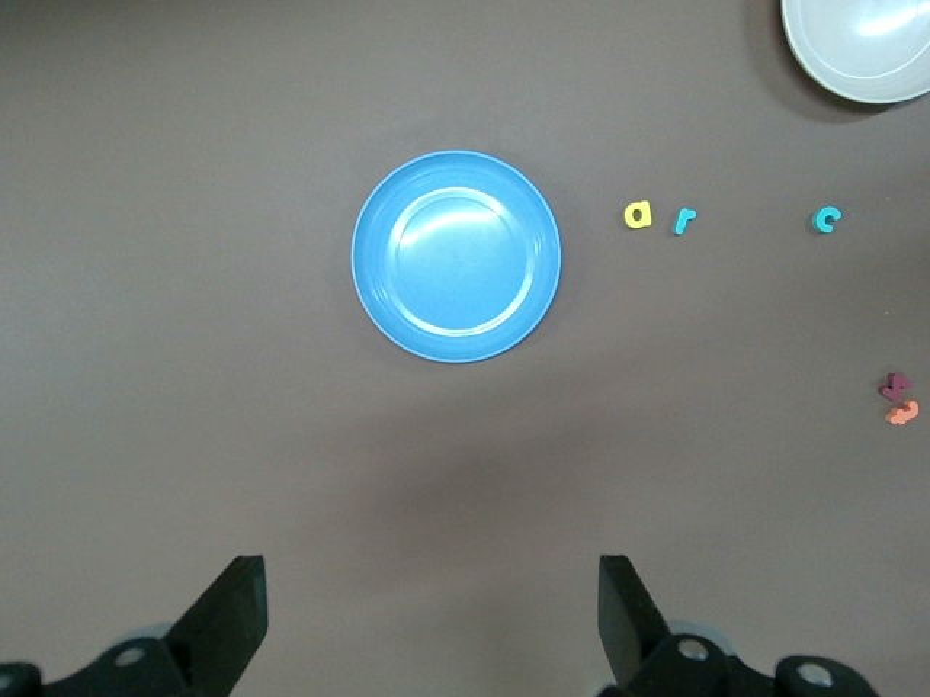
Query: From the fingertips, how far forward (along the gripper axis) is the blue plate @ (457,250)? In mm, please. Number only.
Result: 393
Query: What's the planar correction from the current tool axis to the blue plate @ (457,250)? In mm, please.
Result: 3 to the left, then 129 up
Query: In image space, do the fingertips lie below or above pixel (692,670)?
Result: above
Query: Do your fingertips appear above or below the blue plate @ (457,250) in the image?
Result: below
